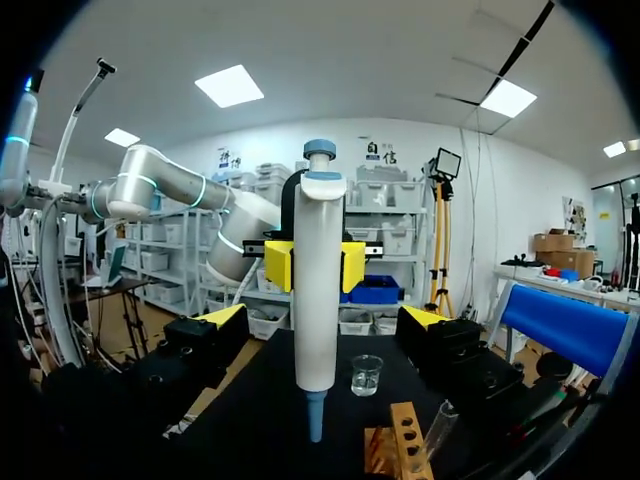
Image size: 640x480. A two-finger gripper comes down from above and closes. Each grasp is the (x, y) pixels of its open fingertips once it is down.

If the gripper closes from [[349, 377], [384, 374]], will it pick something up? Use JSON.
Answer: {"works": true}

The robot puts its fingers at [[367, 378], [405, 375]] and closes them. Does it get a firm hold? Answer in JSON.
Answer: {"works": false, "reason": "finger_hits_object"}

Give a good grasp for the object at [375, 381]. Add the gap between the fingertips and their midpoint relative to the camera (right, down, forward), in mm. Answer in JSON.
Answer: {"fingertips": [[346, 371], [385, 374]], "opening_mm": 86, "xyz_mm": [89, 296, 374]}

